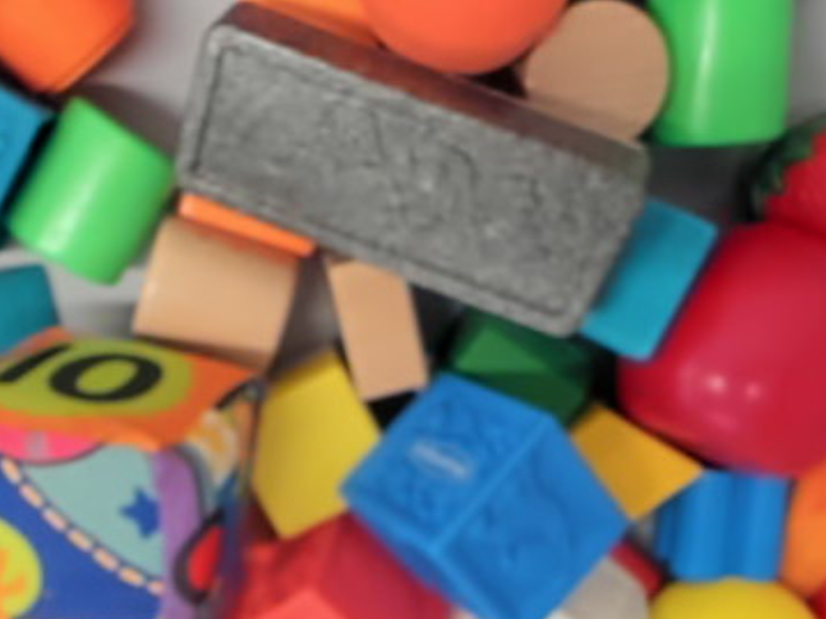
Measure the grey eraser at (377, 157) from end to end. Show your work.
True size: about 12.7 cm
Edges: (194, 88), (619, 250)
Size in pixels = sqrt((619 - 194)^2 + (250 - 88)^2) = 455 px
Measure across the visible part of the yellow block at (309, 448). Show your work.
True size: about 4.8 cm
Edges: (274, 385), (345, 512)
Size in pixels = sqrt((345 - 274)^2 + (512 - 385)^2) = 145 px
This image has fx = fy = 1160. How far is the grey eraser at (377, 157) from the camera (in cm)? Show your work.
Distance = focal length * true size / size in pixels = 1160 * 12.7 / 455 = 32.4 cm
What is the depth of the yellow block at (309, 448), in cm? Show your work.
Distance = focal length * true size / size in pixels = 1160 * 4.8 / 145 = 38.4 cm
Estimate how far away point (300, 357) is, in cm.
41.2
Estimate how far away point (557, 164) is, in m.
0.313
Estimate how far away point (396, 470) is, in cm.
36.4
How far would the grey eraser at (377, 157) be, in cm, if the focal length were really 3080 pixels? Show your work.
Distance = focal length * true size / size in pixels = 3080 * 12.7 / 455 = 86.0 cm
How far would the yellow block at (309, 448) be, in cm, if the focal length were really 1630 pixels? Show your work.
Distance = focal length * true size / size in pixels = 1630 * 4.8 / 145 = 54.0 cm
